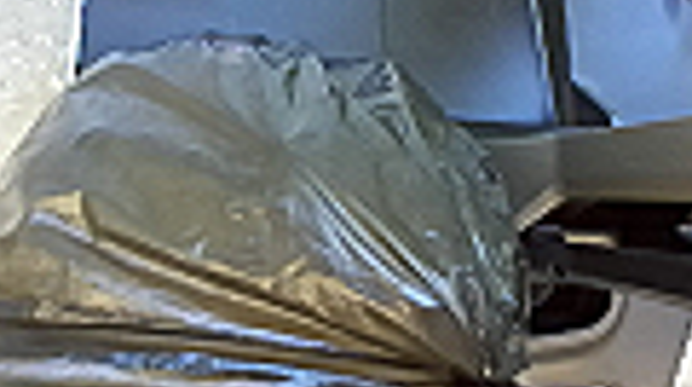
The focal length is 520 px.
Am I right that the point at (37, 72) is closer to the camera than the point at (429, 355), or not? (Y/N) N
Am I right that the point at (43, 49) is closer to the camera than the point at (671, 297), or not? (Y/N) N
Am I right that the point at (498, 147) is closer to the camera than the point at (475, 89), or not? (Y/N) Y
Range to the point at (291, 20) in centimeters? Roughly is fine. 43 cm
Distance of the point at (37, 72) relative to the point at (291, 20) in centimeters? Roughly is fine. 40 cm
